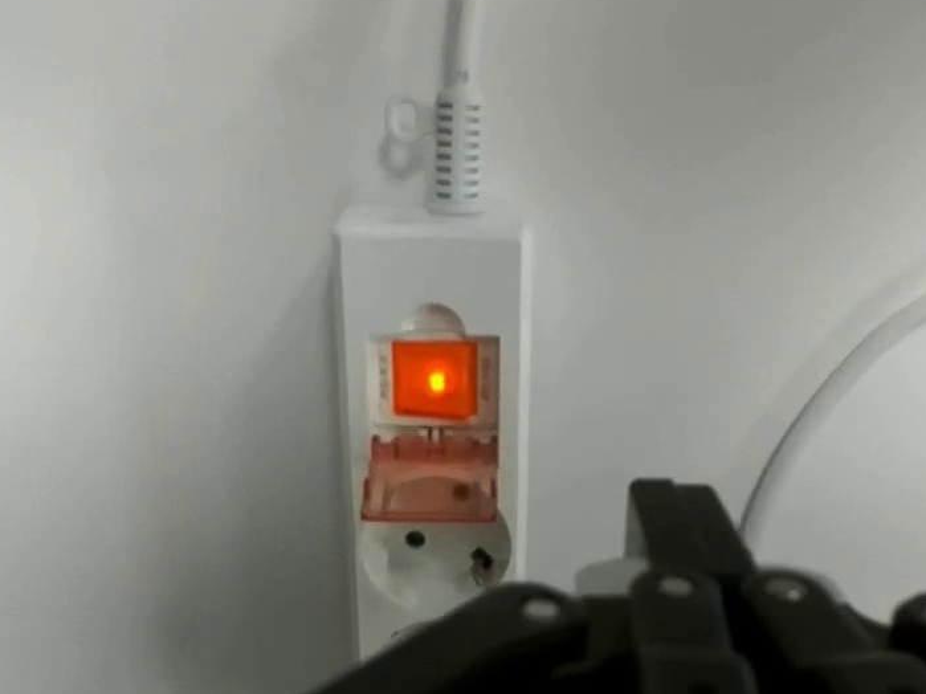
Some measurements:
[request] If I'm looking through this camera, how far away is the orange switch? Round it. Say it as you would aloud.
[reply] ten inches
